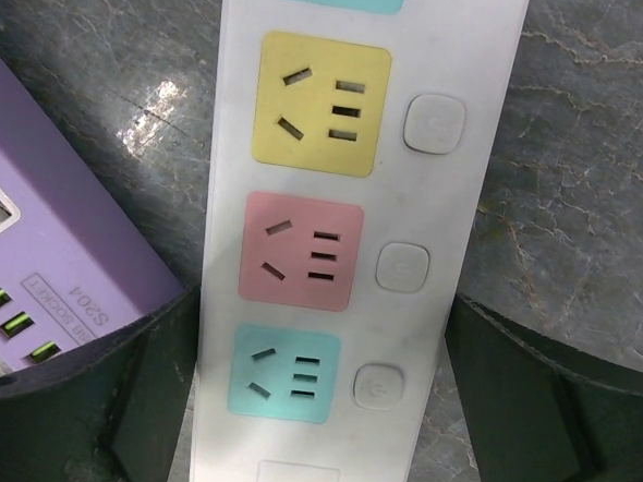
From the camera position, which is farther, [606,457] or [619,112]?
[619,112]

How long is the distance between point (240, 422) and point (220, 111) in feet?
0.330

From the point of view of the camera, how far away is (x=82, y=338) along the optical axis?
13.4 cm

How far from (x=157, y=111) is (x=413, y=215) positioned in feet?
0.302

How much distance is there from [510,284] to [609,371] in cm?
8.5

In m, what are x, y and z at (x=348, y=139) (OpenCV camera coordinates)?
(0.007, -0.028, 0.118)

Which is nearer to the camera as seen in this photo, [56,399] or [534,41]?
[56,399]

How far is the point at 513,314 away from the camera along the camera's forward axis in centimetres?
16.4

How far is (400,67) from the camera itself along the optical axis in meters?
0.111

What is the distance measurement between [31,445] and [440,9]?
12.4 cm

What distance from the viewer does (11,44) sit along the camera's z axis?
0.139 metres

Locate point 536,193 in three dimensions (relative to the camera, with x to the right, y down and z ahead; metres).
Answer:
(0.077, -0.017, 0.150)

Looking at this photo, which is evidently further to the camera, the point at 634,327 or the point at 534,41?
the point at 634,327

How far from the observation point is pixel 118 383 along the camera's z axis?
0.301ft

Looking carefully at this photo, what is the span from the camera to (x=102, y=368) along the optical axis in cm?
8.6

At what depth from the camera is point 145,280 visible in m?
0.143

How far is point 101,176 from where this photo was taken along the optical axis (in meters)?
0.151

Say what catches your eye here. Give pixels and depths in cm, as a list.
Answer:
- tabletop [166,95]: 14.3 cm
